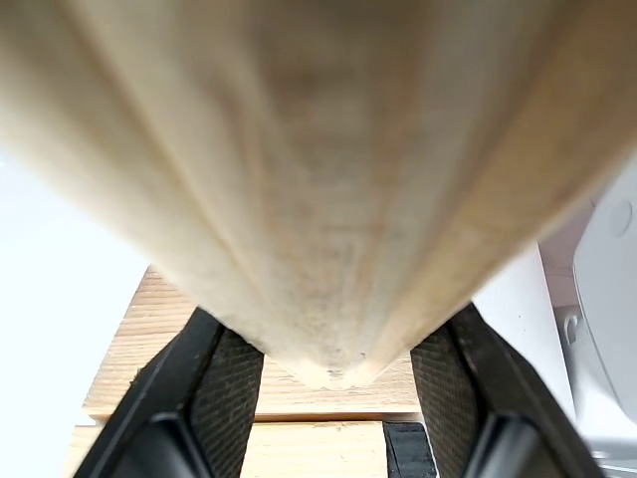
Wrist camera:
measured distance the point at (400, 330) to the point at (542, 48) (m) = 0.052
measured distance the point at (496, 127) to the point at (434, 229) (m) = 0.015
measured distance the point at (416, 356) to the point at (595, 371) (m) = 0.218
farther item, the point at (595, 371) vs the point at (434, 229) = point at (595, 371)
the point at (542, 48) depth value (m) = 0.030
distant one of the point at (448, 461), the point at (496, 127) = point at (448, 461)
estimated depth of the point at (416, 356) (m) = 0.080
the point at (400, 330) depth value (m) = 0.067
